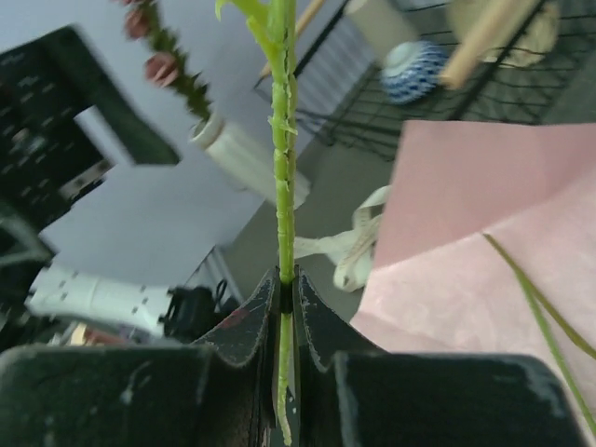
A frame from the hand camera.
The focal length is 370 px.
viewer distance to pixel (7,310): 50.1 centimeters
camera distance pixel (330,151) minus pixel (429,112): 17.3 centimeters
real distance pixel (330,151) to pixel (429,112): 22.7 centimeters
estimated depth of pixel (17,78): 23.0 centimeters
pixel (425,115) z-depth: 58.3 centimeters
